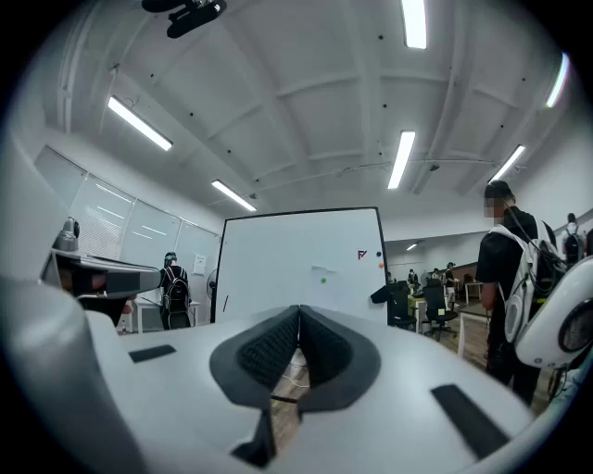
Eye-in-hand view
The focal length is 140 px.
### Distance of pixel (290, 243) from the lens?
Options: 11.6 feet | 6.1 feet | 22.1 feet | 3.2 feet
3.2 feet

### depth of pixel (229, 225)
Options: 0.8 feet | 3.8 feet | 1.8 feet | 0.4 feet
3.8 feet

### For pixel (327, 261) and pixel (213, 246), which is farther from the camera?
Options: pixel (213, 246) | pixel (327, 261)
pixel (213, 246)

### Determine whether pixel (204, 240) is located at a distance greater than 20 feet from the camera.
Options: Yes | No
No

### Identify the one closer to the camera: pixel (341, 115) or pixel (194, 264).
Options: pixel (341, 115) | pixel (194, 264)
pixel (341, 115)

